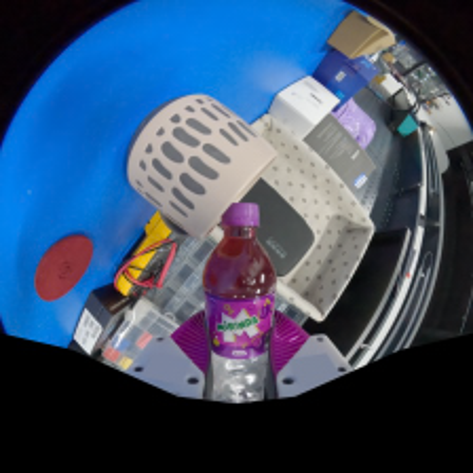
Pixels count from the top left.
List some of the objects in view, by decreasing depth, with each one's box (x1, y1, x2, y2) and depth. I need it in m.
1. polka dot fabric bin: [253, 114, 374, 321]; 0.403 m
2. purple plastic bag: [332, 99, 376, 148]; 0.371 m
3. dark gray box: [304, 114, 376, 196]; 0.360 m
4. clear plastic organizer box: [148, 236, 308, 325]; 0.355 m
5. clear plastic organizer box: [101, 298, 177, 372]; 0.278 m
6. white box: [268, 76, 340, 139]; 0.259 m
7. yellow multimeter: [116, 211, 171, 296]; 0.254 m
8. beige perforated basket: [127, 95, 277, 239]; 0.096 m

